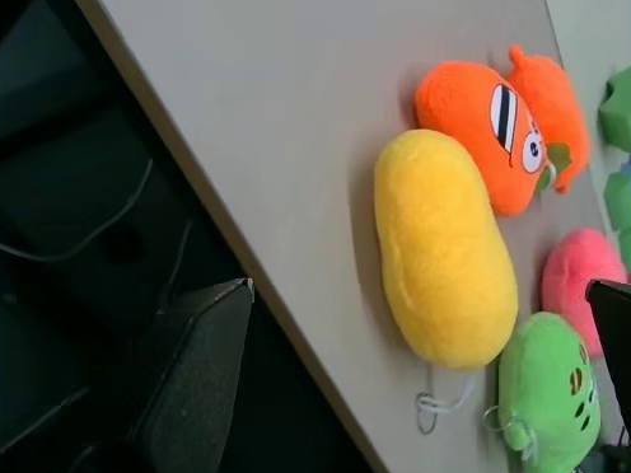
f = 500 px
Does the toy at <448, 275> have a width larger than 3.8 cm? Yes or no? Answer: Yes
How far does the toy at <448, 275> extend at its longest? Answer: Estimated 10.8 cm.
